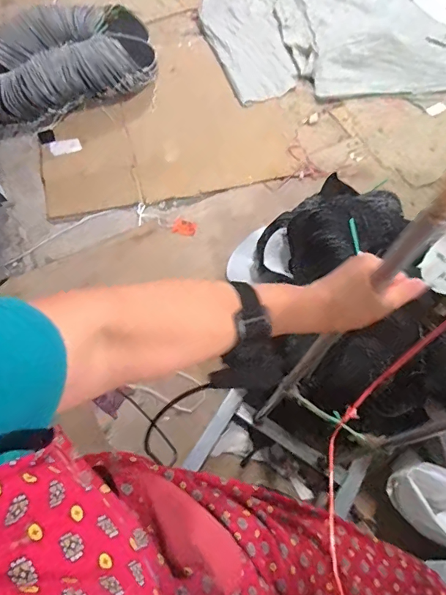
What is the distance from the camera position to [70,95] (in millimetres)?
1365

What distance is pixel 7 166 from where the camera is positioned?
125.7 cm

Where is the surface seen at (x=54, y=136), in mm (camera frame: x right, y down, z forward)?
(-558, -531, 1376)

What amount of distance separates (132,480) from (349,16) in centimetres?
193.2

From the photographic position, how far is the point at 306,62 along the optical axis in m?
1.582

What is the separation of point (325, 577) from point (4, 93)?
1.486 metres

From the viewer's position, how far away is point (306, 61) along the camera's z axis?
158.3cm

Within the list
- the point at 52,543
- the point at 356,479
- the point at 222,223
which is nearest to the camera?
the point at 52,543

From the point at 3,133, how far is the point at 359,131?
1.197m

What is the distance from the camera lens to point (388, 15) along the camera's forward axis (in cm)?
172.7

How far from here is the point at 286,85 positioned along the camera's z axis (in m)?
1.564

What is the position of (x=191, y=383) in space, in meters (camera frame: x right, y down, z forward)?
(-0.083, 0.216, 1.087)

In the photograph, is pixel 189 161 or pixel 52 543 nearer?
pixel 52 543

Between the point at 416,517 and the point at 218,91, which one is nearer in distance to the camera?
the point at 416,517

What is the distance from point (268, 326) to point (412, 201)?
45.95 inches

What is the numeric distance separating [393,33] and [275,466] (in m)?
1.671

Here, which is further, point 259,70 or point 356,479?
point 259,70

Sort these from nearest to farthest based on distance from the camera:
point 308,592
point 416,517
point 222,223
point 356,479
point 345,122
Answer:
point 308,592 → point 416,517 → point 356,479 → point 222,223 → point 345,122

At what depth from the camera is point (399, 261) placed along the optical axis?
377 millimetres

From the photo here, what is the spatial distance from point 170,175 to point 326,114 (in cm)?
62.0

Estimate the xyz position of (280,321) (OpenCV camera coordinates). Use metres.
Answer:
(0.054, 0.022, 0.416)

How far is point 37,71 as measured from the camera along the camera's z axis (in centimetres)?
130.6

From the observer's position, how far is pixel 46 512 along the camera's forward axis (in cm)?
19.5
